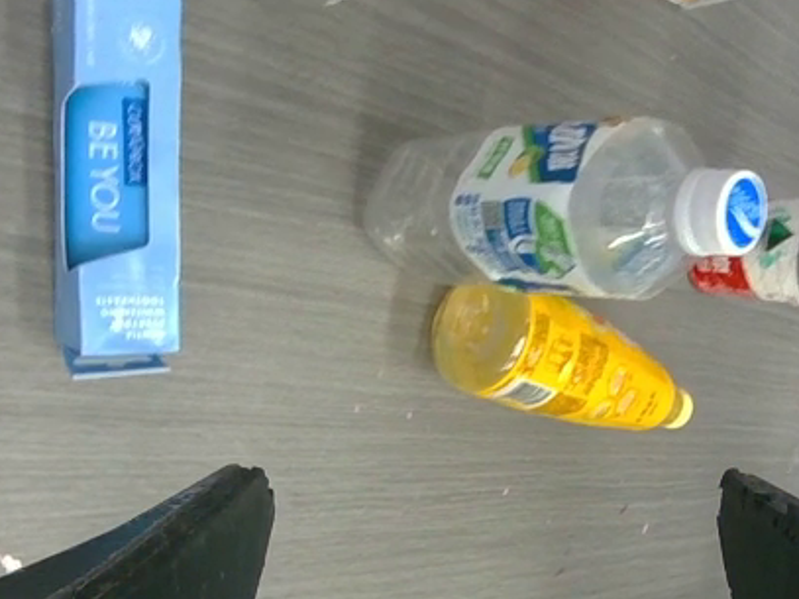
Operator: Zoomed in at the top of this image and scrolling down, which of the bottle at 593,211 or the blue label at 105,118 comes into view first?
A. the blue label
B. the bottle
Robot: A.
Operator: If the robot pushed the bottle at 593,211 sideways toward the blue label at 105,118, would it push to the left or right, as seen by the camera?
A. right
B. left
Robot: B.
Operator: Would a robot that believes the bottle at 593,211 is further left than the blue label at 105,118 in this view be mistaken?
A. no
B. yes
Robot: B.
